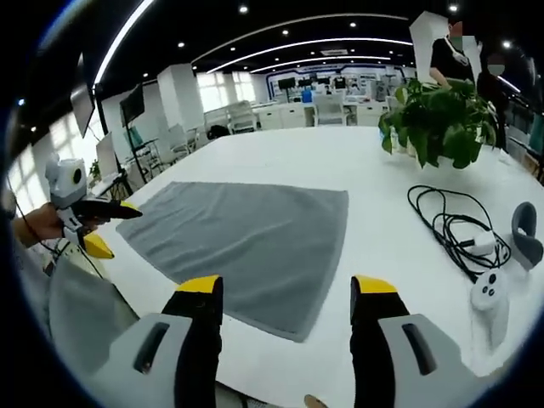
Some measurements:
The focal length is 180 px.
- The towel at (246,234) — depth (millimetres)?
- That's 352 mm.
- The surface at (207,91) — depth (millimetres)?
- That's 4840 mm.
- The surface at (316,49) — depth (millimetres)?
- That's 4511 mm.
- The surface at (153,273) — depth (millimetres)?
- That's 285 mm.
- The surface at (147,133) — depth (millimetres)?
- That's 3655 mm.
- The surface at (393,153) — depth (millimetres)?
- That's 568 mm.
